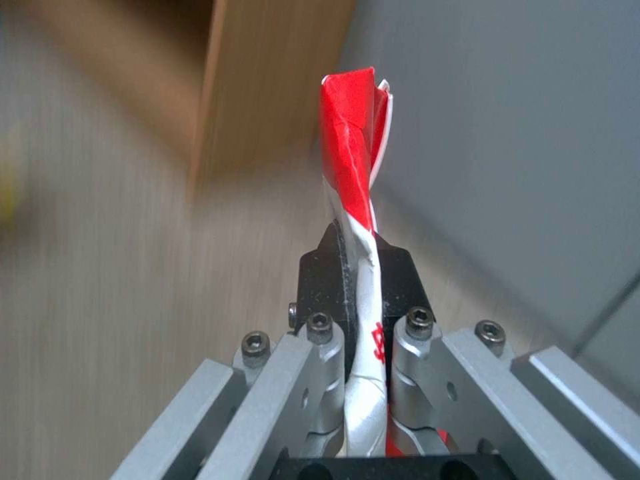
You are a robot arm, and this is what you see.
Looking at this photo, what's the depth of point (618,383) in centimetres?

About 53.0 cm

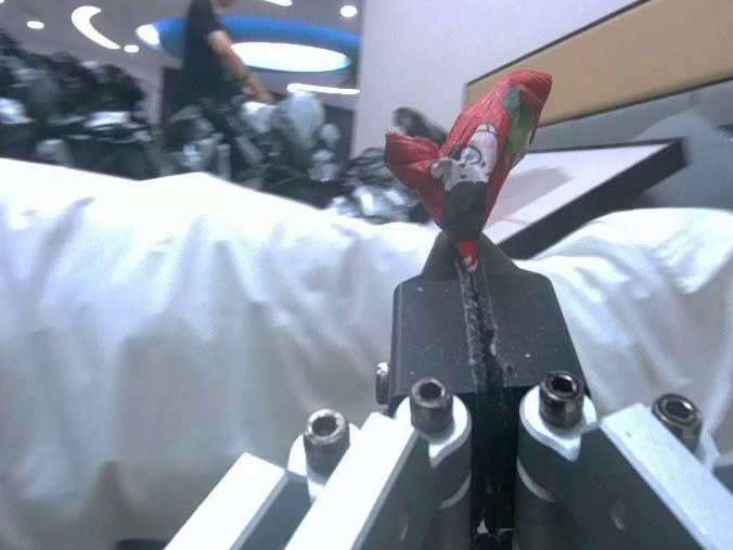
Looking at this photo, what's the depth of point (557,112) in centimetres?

About 159.4 cm

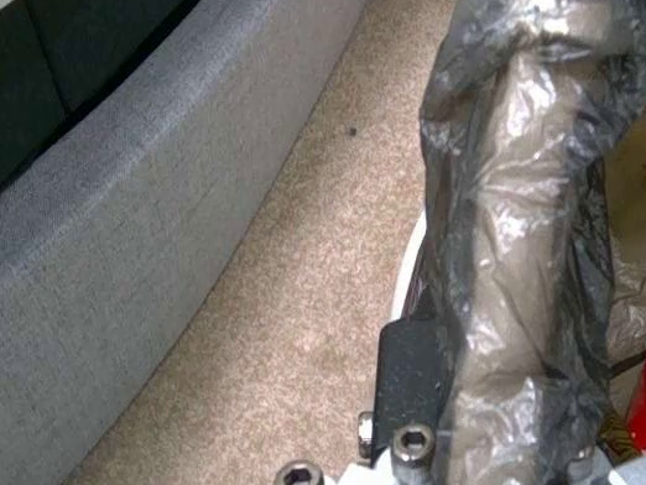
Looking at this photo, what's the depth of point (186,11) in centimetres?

About 48.8 cm

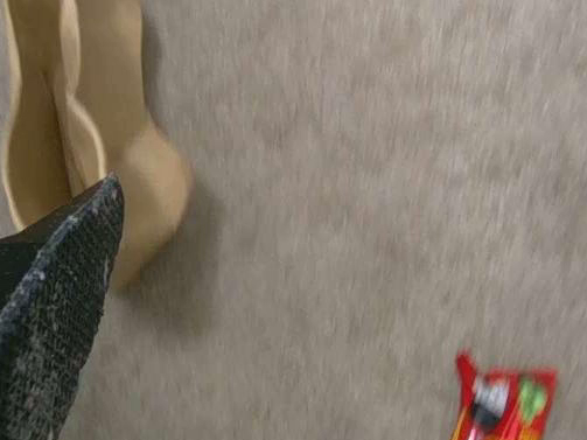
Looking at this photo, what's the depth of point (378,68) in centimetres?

About 33.9 cm

